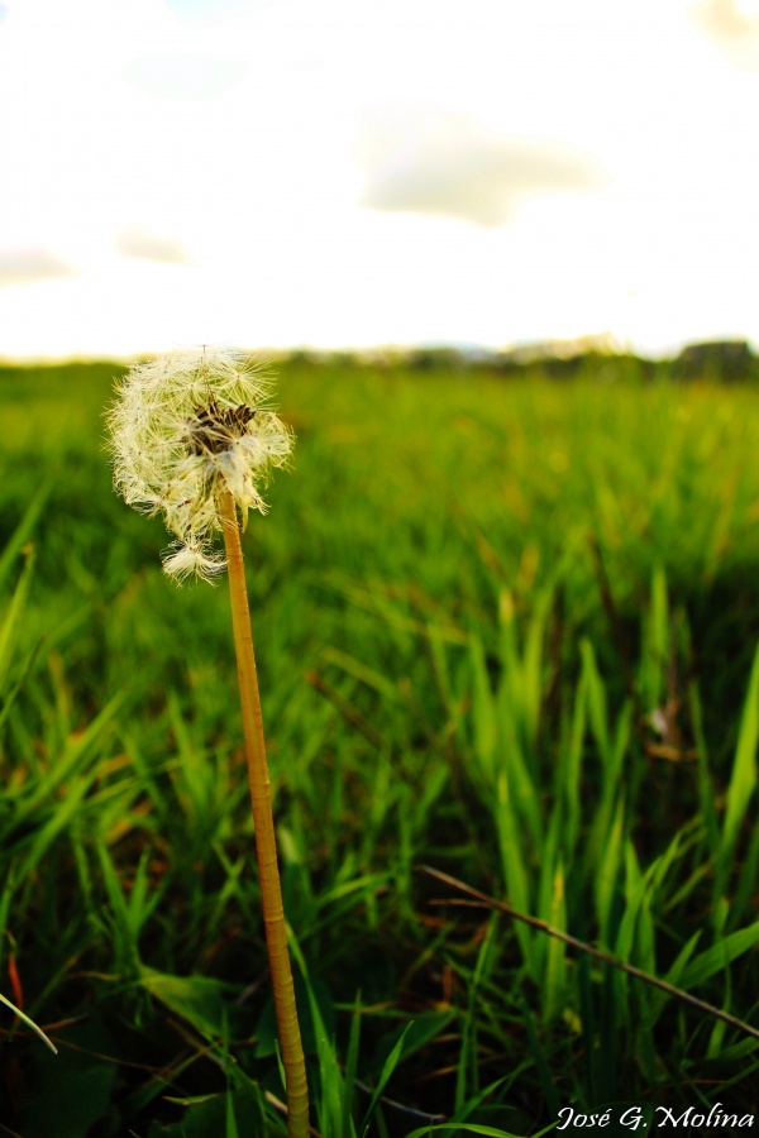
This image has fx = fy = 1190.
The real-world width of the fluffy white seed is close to 3.7 cm.
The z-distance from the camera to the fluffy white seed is 23.0 cm.
